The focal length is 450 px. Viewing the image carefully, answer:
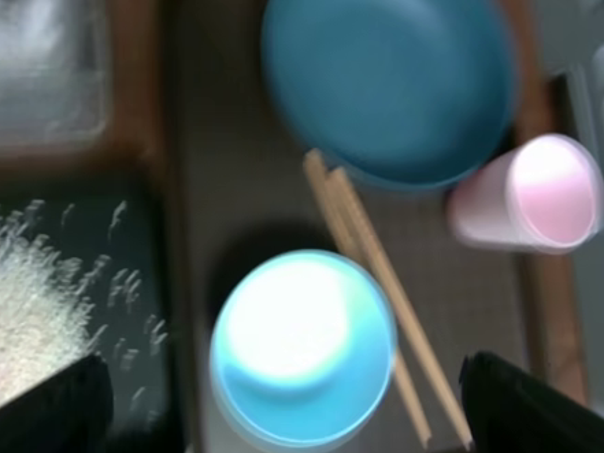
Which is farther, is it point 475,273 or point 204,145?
point 475,273

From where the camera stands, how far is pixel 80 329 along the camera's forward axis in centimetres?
28.7

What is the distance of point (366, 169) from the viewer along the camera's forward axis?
34.0cm

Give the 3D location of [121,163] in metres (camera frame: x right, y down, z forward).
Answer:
(-0.127, -0.044, 0.306)

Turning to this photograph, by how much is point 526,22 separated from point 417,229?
0.800 ft

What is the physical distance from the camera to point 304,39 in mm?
348

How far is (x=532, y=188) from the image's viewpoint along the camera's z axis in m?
0.337

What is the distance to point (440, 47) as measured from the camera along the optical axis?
1.258ft

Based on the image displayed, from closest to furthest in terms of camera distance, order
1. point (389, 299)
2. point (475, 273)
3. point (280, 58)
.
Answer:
point (280, 58), point (389, 299), point (475, 273)

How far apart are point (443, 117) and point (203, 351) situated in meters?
0.269

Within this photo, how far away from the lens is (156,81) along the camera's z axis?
320 mm

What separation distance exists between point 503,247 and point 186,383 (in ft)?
0.935

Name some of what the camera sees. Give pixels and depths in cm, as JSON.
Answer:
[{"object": "bowl", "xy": [302, 342], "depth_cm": 32.9}, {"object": "chopsticks", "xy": [397, 289], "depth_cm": 35.3}]

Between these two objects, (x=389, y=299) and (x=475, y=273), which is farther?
(x=475, y=273)

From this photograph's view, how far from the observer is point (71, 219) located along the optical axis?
292 millimetres

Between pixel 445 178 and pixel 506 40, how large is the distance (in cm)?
13.0

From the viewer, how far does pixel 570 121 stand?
0.409 meters

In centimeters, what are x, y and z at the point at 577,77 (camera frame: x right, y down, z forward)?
(24.3, -13.2, 39.8)
